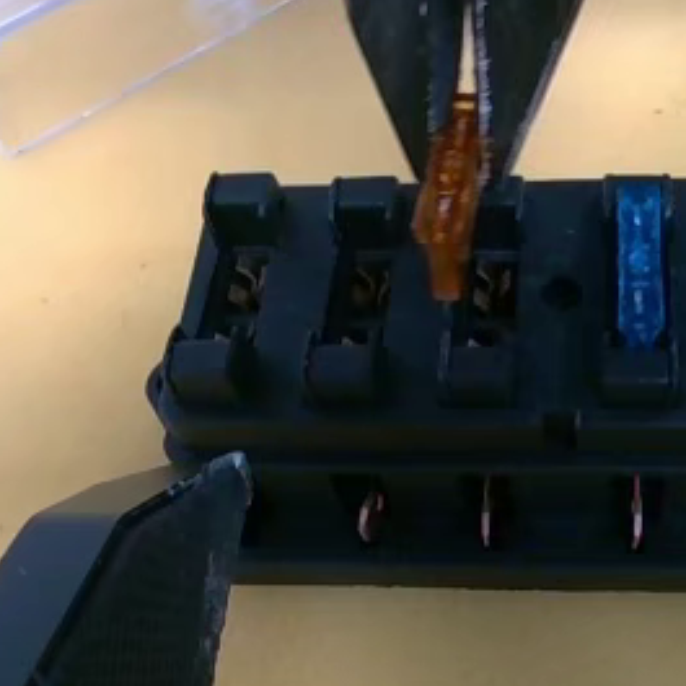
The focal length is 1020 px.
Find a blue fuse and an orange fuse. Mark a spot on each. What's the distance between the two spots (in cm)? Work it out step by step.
Blue fuse: pixel (640, 254), depth ≈ 12.1 cm
Orange fuse: pixel (446, 213), depth ≈ 11.0 cm
Difference in the image plane ≈ 2.3 cm
Depth difference = 12.1 - 11.0 = 1.1 cm
Straight-line distance = sqrt(difference in the image plane^2 + depth difference^2) = sqrt(2.3^2 + 1.1^2) = 2.5 cm
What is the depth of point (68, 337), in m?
0.157
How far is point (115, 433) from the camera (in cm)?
14.8
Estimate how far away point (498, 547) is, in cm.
12.9
